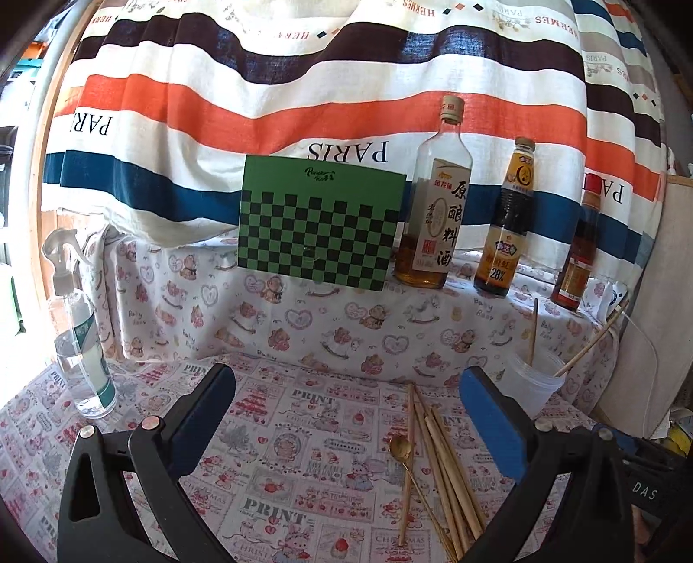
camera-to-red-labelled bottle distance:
0.34 m
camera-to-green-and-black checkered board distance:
0.28 m
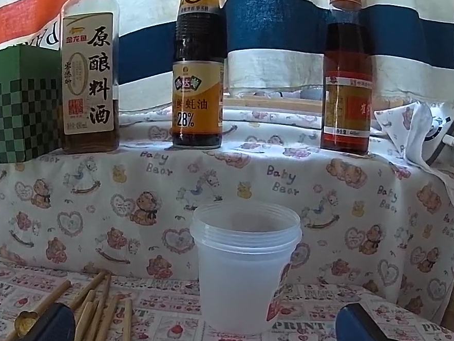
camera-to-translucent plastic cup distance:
0.24 m
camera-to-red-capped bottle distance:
0.31 m
